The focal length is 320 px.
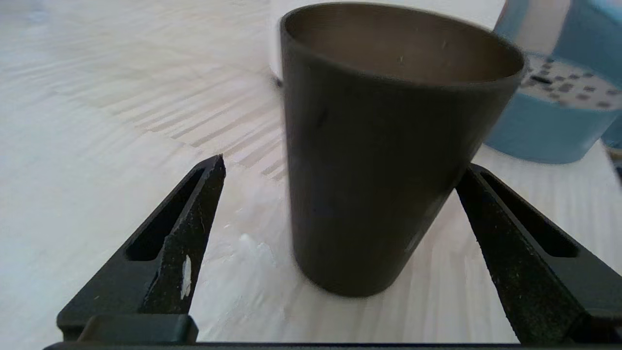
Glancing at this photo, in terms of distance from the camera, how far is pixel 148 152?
0.893 feet

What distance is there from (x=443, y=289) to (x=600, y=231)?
13.8 centimetres

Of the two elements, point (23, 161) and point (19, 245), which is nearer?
point (19, 245)

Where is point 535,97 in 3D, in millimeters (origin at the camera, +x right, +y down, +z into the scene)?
(171, -63, 241)

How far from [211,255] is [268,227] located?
0.040 metres

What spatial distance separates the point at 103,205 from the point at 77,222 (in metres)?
0.018

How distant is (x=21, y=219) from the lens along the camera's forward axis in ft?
0.691

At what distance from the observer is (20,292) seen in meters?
0.172

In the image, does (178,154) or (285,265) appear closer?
(285,265)

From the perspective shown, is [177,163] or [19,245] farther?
[177,163]

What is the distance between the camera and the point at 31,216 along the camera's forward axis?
21.3 centimetres

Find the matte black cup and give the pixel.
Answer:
(379,161)

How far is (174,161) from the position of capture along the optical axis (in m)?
0.265

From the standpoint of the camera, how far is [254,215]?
0.731ft

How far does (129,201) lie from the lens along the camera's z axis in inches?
8.98

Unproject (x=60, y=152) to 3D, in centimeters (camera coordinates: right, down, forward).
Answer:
(-21.0, -2.3, 26.5)

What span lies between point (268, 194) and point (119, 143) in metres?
0.150

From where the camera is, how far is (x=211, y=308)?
16.9 centimetres
